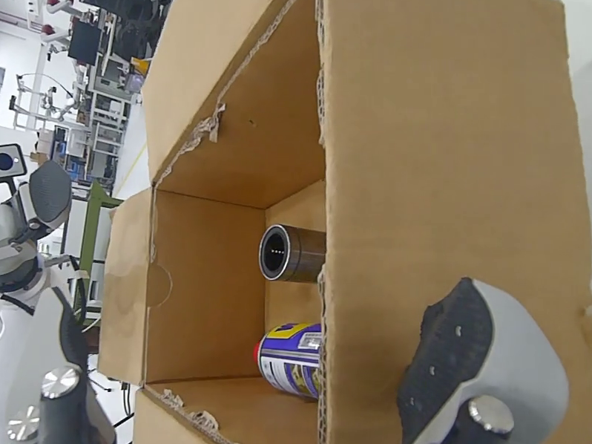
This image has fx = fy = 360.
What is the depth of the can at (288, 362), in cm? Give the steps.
True span ~ 6.0 cm
Endpoints: (287, 392), (290, 323)
Span in pixels = sqrt((290 - 287)**2 + (392 - 323)**2) = 69 px
Distance from the camera = focal length * true span / span in pixels = 360 * 6.0 / 69 = 31.3 cm
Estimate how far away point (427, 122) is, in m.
0.140
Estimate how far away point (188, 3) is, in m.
0.276
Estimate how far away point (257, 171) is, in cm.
36.4
